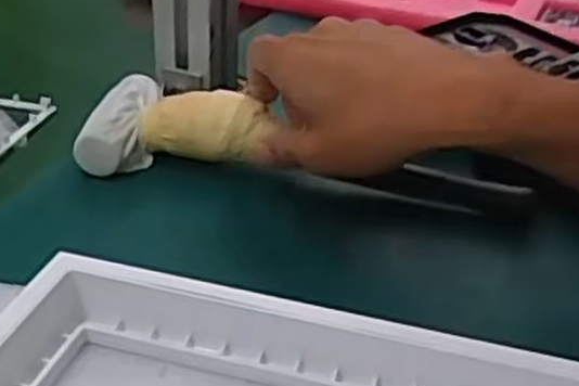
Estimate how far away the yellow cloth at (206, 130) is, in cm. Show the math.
Endpoints: (138, 123), (274, 127)
Physical size ≈ 7.5 cm
Apparent size = √((274 - 138)² + (127 - 123)²) = 136 px
Focal length ≈ 870 px
Distance from the camera = focal length × physical size / apparent size = 870 × 7.5 / 136 = 48.0 cm
